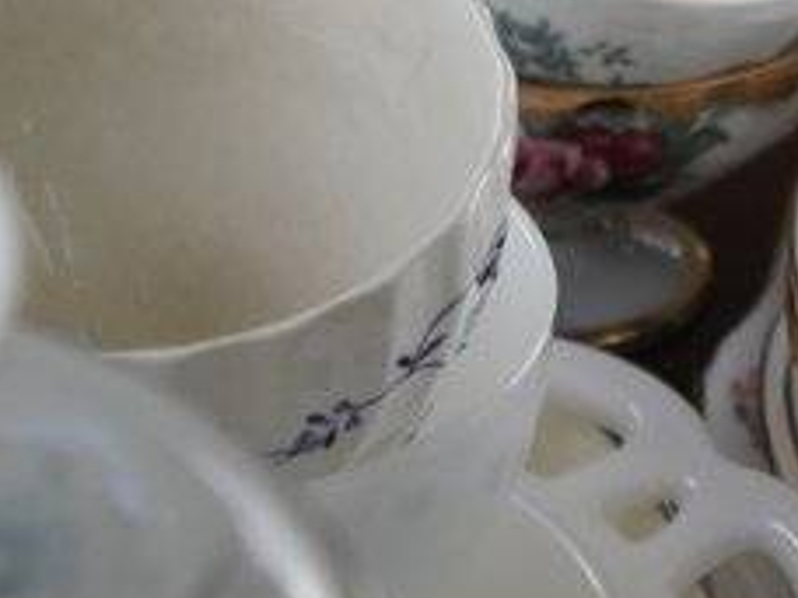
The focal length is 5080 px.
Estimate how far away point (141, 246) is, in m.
0.758
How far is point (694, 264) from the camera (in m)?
0.882
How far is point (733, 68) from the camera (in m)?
0.834
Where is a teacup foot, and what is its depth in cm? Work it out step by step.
Position in the image: (624, 271)
Endpoints: (533, 211), (705, 302)
Size in pixels = √((705 - 533)² + (302 - 211)²) = 195 px
True size ≈ 3.3 cm
Distance from the camera = focal length × true size / size in pixels = 5080 × 3.3 / 195 = 86.0 cm
